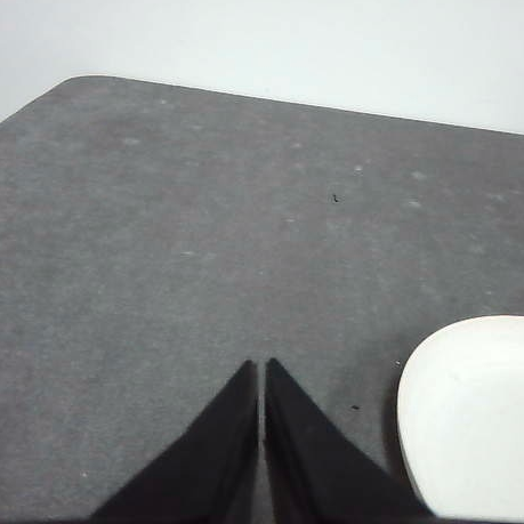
How far left/right must the TCP travel to sit in line with the white plate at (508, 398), in metres? Digits only. Positive means right.
+0.139

Report the depth value at the white plate. Give it in metres. Digits only.
0.297

